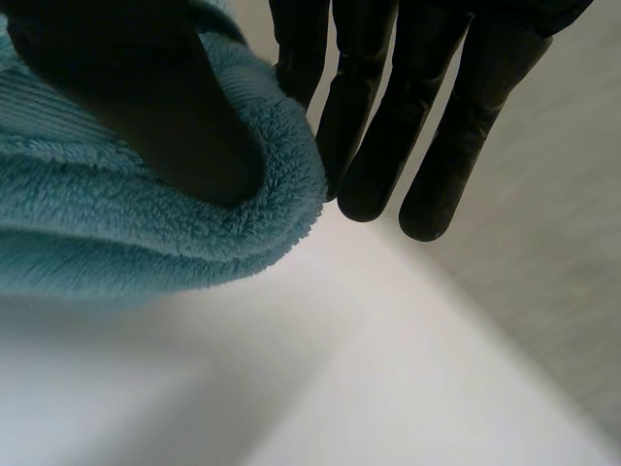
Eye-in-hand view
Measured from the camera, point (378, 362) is 18 inches away.
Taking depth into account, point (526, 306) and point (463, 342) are 4 inches apart.
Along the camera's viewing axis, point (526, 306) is 22 inches out.
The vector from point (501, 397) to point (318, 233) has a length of 13 inches.
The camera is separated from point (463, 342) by 22 inches.
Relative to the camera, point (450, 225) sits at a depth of 24 inches.
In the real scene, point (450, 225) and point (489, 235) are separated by 2 inches, point to point.
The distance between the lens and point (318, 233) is 22 inches.
